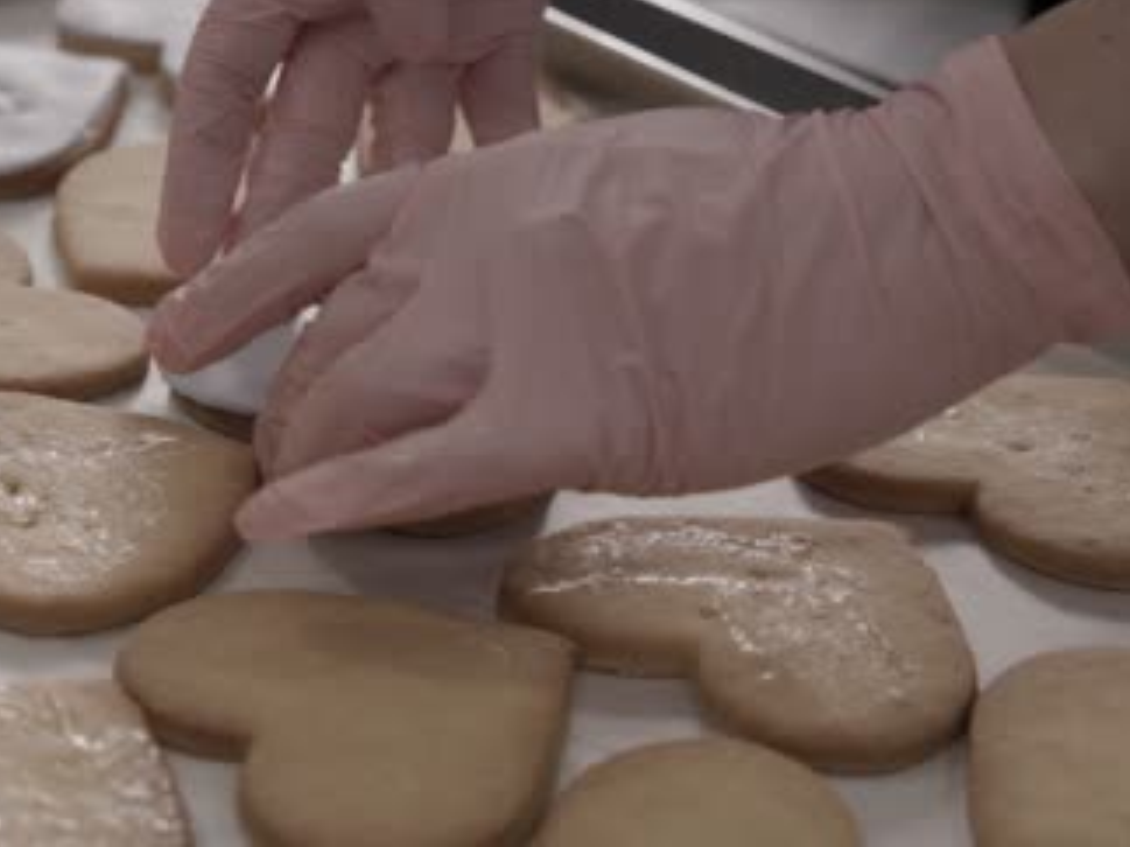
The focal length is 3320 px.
range to the heart-shaped cookie at x=764, y=628 - 63.1 centimetres
camera-to-pink latex glove at x=655, y=302 distance - 62.1 centimetres
the point at x=708, y=187 camera depth - 63.1 centimetres
lens-to-point at x=932, y=285 distance - 61.5 centimetres
